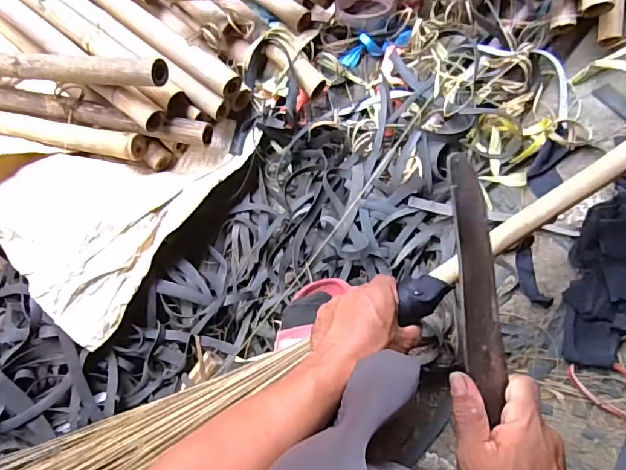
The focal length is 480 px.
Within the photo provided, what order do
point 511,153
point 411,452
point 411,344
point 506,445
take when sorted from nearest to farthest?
point 506,445, point 411,344, point 411,452, point 511,153

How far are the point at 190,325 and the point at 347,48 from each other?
48.7cm

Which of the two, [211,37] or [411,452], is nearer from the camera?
[411,452]

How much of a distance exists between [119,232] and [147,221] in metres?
0.043

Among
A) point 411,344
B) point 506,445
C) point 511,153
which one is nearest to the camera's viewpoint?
point 506,445

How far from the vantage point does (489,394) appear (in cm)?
39.9

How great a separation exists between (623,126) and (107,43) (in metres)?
0.719

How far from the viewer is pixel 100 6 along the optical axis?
737 millimetres

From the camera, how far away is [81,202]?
0.682 m

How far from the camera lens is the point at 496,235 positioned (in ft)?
1.701

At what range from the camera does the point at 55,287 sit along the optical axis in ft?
2.140

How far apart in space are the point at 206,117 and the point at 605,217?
0.546 meters

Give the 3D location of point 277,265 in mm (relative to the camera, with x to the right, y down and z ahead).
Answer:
(-55, 47, 725)

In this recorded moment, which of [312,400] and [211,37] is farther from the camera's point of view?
[211,37]

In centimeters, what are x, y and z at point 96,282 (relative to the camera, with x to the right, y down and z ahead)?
(-31.1, 6.8, 66.3)

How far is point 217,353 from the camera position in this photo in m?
0.700

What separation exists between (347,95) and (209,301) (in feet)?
1.255

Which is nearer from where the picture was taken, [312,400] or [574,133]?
[312,400]

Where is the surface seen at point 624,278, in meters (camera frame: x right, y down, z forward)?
(0.356, 0.051, 0.576)

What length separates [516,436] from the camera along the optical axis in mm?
367

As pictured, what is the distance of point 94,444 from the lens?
66.5 centimetres

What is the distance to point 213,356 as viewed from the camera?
696mm

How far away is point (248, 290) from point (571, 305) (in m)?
0.433
